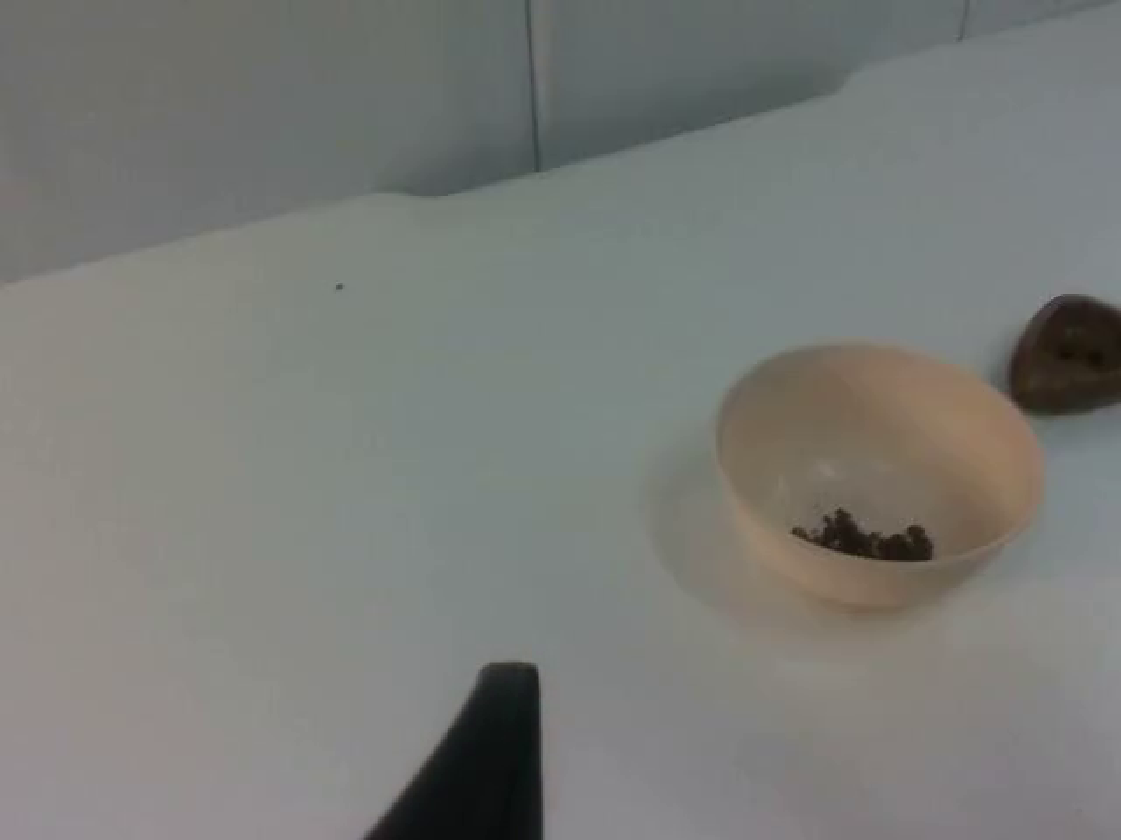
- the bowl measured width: 144 mm
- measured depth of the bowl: 556 mm
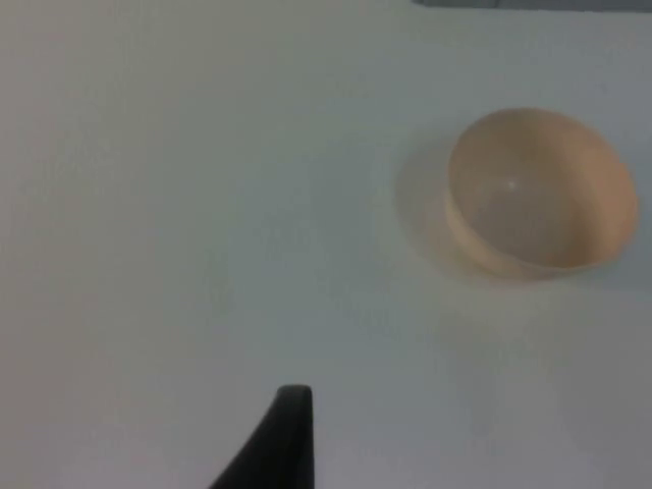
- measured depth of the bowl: 547 mm
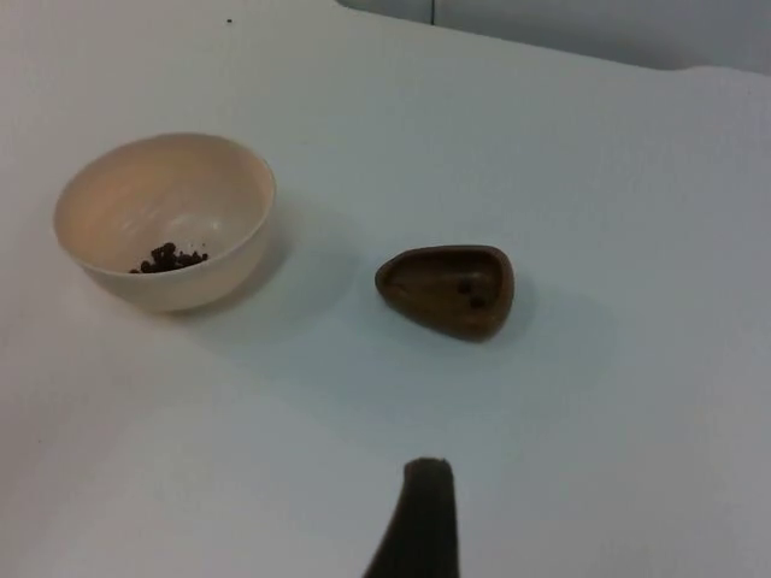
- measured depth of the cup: 516 mm
